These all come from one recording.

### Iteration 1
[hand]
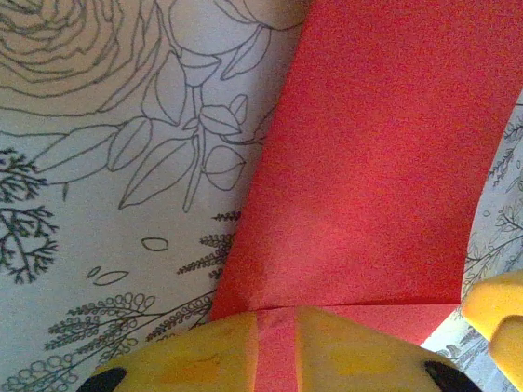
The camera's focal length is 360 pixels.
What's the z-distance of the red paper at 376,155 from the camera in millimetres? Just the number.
94
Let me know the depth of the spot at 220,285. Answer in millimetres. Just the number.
84

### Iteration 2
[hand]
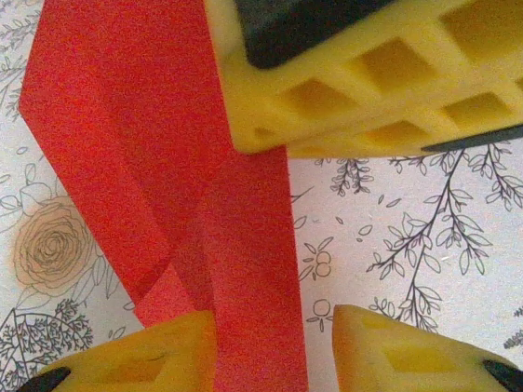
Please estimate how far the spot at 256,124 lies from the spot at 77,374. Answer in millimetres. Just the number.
53
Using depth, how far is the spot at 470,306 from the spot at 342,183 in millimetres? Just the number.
57
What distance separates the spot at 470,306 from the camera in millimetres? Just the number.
113
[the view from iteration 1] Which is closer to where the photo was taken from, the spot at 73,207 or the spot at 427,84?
spot at 73,207
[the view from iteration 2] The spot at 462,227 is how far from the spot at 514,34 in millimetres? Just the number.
100
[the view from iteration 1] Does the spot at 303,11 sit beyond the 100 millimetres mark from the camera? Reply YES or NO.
NO
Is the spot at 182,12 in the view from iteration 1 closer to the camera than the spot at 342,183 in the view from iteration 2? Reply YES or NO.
YES
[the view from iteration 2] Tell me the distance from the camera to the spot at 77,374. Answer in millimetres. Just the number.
63
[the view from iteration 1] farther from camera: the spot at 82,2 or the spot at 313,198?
spot at 313,198
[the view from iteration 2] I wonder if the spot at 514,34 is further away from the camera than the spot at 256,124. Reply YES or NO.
NO
